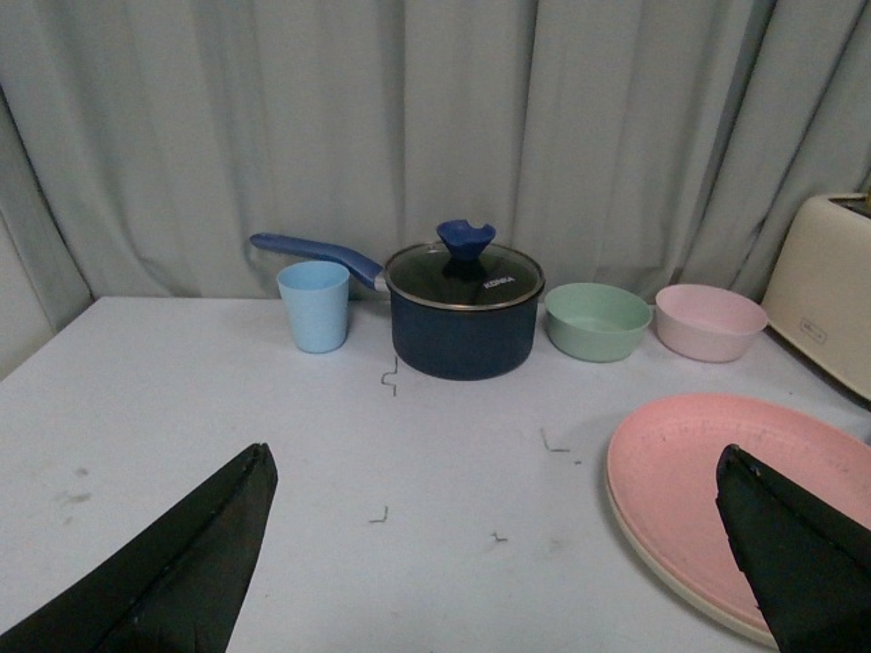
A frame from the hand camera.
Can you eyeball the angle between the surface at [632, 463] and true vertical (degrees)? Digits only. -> 61
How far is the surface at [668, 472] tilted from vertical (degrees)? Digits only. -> 82
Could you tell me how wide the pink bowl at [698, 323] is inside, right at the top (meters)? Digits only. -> 0.11
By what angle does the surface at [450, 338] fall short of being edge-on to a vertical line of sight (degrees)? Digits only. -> 8
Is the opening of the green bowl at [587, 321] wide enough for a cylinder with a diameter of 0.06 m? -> Yes.
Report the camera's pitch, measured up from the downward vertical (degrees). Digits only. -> 60
